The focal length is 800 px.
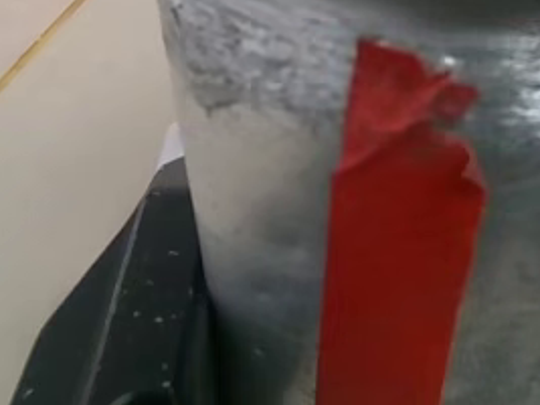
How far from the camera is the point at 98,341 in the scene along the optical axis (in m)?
0.06

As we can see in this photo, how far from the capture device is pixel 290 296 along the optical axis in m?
0.06

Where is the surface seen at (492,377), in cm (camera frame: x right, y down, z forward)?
(1.7, 1.3, 6.0)

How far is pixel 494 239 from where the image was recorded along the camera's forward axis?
0.178ft

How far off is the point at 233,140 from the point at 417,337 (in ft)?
0.06

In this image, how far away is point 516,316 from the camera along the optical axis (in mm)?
57

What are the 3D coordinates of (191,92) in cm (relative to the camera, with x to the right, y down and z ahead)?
(-0.6, -0.8, 6.0)

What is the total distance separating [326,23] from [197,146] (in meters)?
0.01

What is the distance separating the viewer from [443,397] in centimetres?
6.1

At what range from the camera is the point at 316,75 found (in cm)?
5.3

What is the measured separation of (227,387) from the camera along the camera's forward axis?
0.07 m

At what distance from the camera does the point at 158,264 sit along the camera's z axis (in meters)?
0.07

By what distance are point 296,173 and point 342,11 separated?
1.2cm

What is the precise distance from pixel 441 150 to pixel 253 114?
0.53 inches

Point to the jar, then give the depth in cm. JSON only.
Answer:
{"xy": [538, 156], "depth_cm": 5.2}
